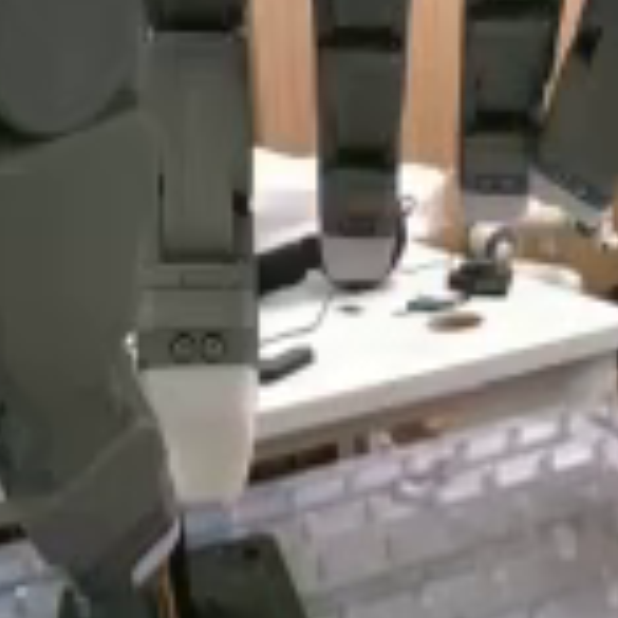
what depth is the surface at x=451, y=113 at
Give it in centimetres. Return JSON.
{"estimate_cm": 265.7}
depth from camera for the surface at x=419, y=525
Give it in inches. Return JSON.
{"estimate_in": 10.1}
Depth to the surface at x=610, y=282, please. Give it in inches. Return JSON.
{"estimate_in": 120.6}
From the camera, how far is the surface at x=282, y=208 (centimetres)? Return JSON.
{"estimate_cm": 101.2}
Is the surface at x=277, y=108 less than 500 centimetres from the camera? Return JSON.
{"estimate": true}
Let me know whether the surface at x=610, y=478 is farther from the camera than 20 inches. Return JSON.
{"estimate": false}
